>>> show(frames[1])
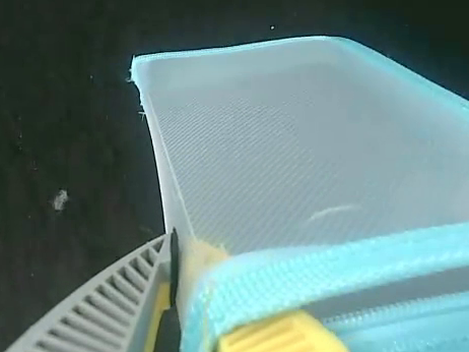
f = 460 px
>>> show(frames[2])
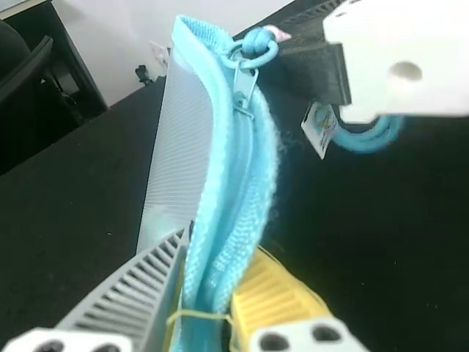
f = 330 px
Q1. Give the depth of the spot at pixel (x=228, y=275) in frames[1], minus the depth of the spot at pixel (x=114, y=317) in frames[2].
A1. 0.021 meters

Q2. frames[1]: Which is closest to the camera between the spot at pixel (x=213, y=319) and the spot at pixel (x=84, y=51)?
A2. the spot at pixel (x=213, y=319)

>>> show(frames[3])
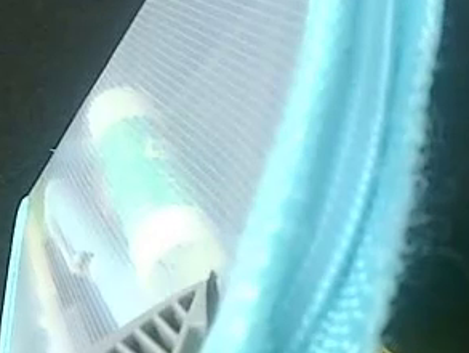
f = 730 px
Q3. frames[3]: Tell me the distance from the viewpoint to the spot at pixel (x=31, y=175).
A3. 0.308 meters

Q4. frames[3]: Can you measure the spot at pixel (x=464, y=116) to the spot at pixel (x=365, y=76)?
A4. 0.173 meters

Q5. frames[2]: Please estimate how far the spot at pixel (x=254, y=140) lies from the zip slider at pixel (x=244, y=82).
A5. 0.024 meters

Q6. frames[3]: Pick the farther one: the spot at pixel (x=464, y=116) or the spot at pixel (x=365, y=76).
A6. the spot at pixel (x=464, y=116)

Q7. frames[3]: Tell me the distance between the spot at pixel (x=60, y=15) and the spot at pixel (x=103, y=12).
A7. 0.023 meters

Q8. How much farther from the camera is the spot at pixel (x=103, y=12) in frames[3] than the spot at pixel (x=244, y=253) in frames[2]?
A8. 0.257 meters

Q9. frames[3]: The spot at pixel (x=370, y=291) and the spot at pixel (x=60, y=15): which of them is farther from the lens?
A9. the spot at pixel (x=60, y=15)

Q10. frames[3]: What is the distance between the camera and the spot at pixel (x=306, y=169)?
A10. 0.102 meters

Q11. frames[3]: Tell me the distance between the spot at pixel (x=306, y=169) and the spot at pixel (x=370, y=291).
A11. 0.019 meters

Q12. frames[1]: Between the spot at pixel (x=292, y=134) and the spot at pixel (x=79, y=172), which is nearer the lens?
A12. the spot at pixel (x=292, y=134)

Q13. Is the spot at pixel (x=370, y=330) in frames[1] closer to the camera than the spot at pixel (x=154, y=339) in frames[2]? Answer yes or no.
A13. no

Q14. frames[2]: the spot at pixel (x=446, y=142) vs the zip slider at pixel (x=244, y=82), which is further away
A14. the spot at pixel (x=446, y=142)

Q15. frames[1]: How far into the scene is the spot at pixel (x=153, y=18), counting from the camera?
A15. 0.278 meters

